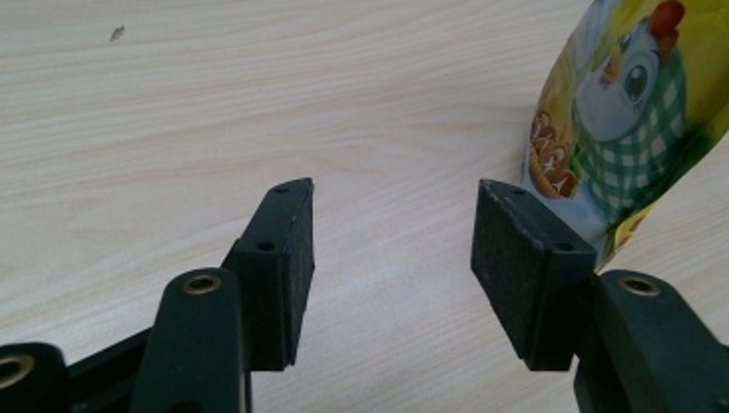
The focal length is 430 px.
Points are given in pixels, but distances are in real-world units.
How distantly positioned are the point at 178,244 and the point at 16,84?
0.427ft

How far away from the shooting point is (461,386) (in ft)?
0.473

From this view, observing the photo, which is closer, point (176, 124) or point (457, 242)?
point (457, 242)

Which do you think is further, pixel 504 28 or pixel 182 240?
pixel 504 28

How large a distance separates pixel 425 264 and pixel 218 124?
4.69 inches

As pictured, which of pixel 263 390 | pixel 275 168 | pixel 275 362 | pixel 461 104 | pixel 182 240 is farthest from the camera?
pixel 461 104

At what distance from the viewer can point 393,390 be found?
0.462 ft

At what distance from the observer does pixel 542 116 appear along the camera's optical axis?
18.8 centimetres

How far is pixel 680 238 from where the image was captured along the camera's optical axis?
19.8 centimetres

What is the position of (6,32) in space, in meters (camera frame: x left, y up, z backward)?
(0.192, 0.093, -0.234)

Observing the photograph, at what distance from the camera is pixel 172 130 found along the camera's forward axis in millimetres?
203

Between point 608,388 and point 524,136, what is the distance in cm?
18.2

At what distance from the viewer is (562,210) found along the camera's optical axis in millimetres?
160

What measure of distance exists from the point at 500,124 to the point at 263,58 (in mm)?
137

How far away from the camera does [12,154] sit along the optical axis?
0.183 m

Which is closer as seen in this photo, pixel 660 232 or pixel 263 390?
pixel 263 390

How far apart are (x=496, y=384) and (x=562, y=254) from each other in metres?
0.088

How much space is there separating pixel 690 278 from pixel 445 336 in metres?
0.117

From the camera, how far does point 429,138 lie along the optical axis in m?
0.221

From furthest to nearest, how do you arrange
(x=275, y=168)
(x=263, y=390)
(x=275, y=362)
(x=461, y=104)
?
(x=461, y=104)
(x=275, y=168)
(x=263, y=390)
(x=275, y=362)

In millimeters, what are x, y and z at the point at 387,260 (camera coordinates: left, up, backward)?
(-9, -21, -172)

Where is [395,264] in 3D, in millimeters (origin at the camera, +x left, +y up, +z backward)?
(-12, -23, -171)

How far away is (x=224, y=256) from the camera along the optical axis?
164mm
